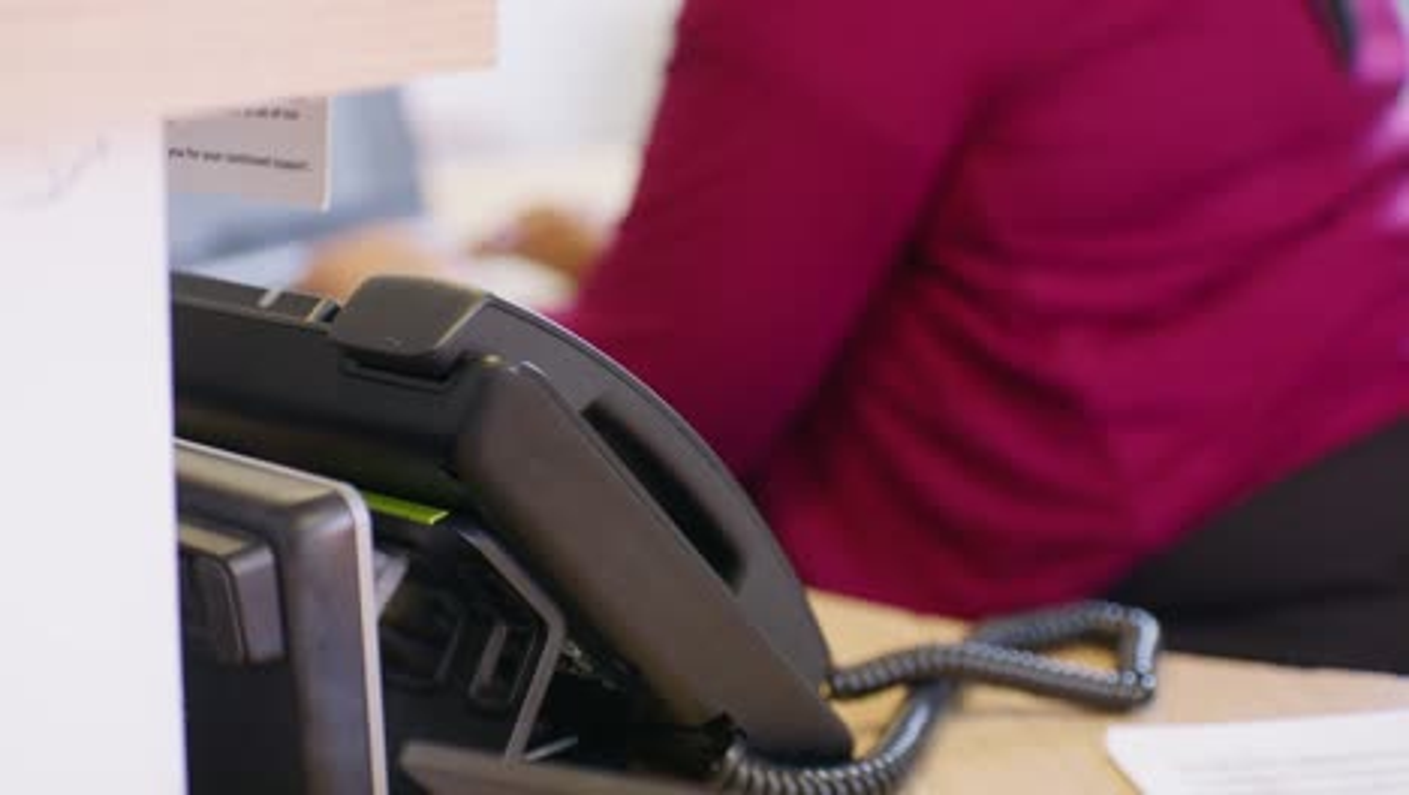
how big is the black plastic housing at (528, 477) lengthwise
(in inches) Approx. 10.7 inches.
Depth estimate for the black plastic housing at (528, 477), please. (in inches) Approx. 40.1 inches.
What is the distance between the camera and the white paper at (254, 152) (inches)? Approx. 40.8 inches.
